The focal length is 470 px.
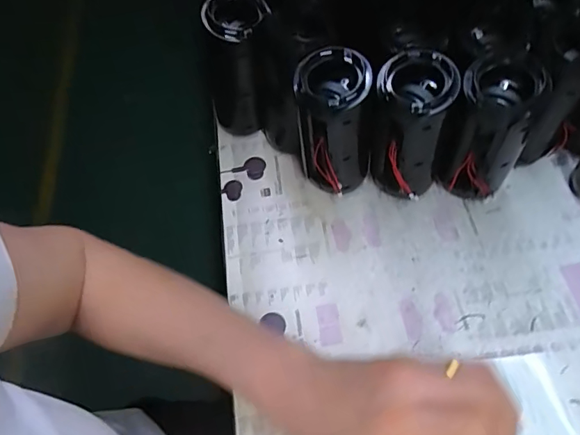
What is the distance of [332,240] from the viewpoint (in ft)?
1.49

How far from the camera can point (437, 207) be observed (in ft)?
1.54

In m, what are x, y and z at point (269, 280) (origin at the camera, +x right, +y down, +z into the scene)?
(-0.019, 0.058, 0.436)

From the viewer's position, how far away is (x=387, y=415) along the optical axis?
0.853 feet

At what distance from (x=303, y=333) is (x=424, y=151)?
187 mm

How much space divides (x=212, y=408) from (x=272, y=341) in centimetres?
28.7

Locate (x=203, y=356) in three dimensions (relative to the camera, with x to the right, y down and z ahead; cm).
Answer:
(-6.3, 10.1, 34.3)

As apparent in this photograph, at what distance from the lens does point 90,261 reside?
0.38m

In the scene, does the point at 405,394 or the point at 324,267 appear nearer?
the point at 405,394

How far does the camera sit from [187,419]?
1.883ft

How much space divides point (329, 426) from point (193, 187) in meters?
0.88

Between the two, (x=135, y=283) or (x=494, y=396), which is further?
(x=135, y=283)

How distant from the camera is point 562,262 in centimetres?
43.0

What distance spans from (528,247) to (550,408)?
0.15 metres

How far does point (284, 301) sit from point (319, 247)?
63 millimetres

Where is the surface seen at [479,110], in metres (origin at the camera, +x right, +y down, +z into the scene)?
(0.146, -0.082, 0.363)

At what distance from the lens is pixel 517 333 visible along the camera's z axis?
1.305 feet

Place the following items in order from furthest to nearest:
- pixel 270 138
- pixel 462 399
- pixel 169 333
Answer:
1. pixel 270 138
2. pixel 169 333
3. pixel 462 399

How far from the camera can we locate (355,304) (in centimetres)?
42.1

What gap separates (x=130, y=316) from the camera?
1.169 feet

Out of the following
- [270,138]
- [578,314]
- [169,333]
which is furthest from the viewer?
[270,138]

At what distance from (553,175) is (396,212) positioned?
166mm

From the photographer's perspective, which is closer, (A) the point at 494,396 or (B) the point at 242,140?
(A) the point at 494,396
